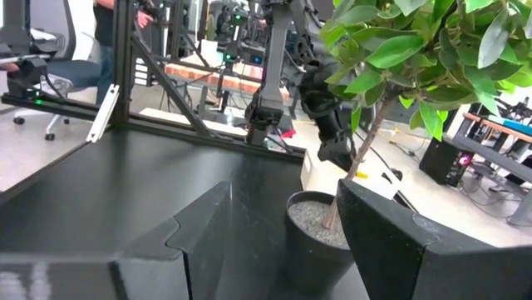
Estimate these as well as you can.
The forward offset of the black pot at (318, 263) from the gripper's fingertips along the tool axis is 0.16 m.
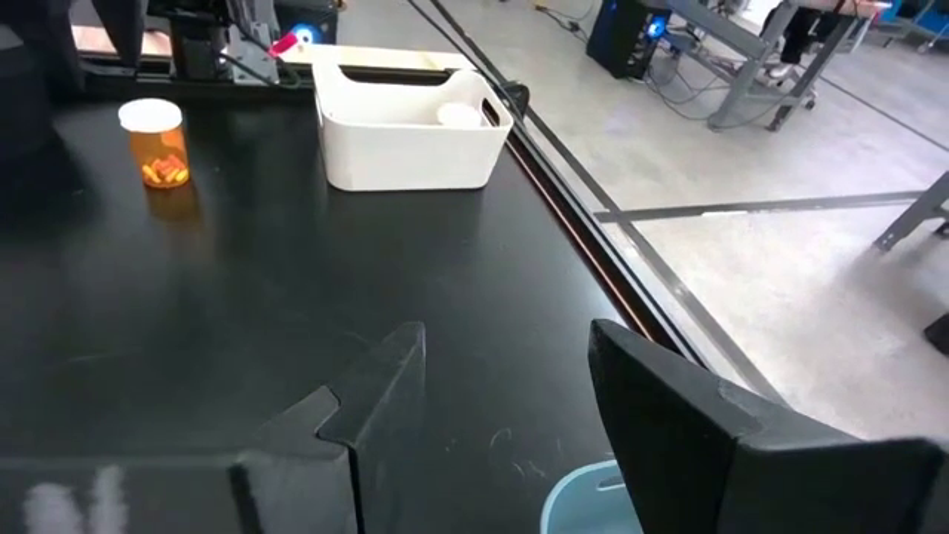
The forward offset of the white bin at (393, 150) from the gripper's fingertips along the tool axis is 0.38 m.
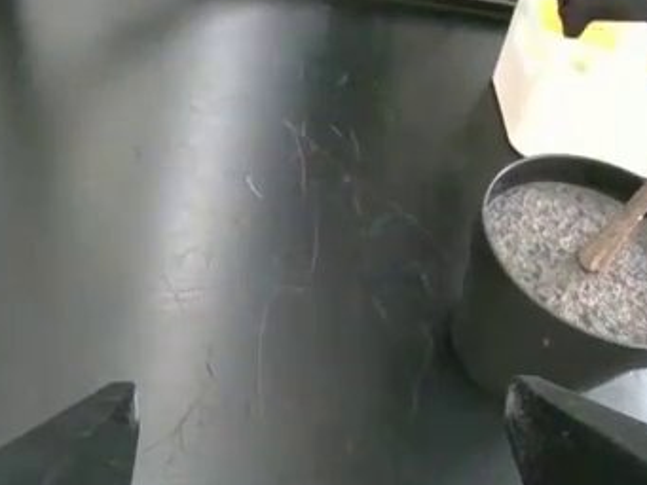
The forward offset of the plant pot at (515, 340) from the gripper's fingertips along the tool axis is 0.17 m.
